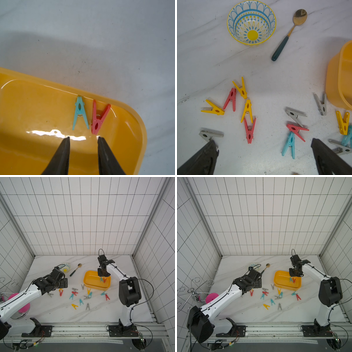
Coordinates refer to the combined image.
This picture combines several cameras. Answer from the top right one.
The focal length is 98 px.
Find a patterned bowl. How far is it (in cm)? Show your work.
Location: (238, 23)
Edge pixels: (227, 22), (276, 22)
Span in the image = 276 − 227 = 49 px
Physical span ≈ 12.1 cm
Depth = focal length × physical span ÷ span in the image = 98 × 12.1 ÷ 49 = 24.2 cm
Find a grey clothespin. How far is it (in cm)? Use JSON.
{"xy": [320, 104], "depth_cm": 25.7}
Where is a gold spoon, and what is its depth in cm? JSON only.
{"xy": [288, 36], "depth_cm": 28.8}
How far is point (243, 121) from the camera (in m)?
0.249
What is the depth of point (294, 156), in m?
0.233
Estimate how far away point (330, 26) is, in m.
0.312
